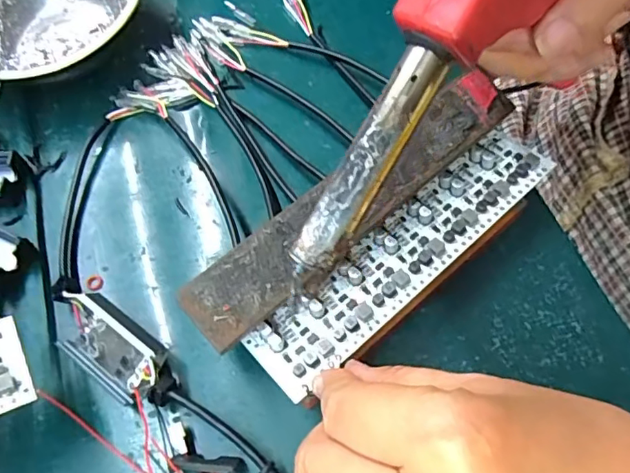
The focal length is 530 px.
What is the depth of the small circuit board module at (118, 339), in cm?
25.1
